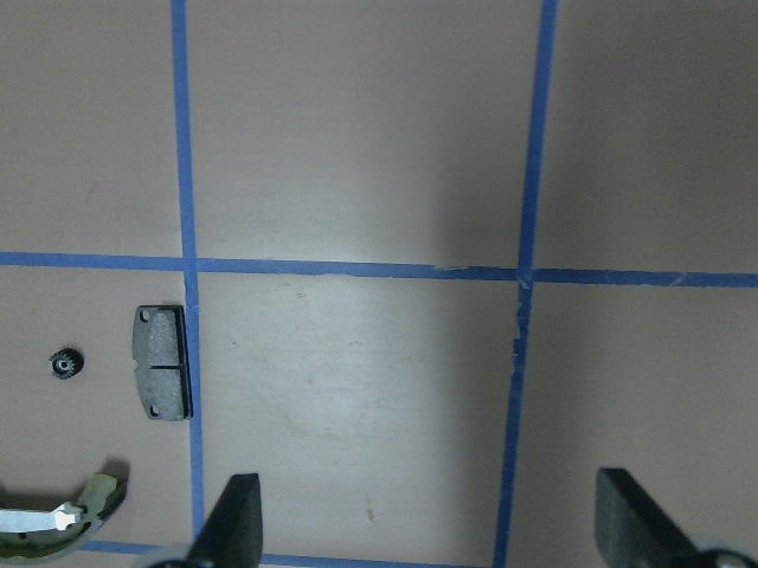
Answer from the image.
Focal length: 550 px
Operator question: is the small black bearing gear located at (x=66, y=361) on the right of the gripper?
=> no
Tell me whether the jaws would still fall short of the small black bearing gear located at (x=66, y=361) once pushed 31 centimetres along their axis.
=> no
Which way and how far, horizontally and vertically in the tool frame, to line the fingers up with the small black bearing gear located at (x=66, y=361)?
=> left: 25.0 centimetres, then down: 2.7 centimetres
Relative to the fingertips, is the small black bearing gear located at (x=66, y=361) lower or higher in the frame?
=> higher
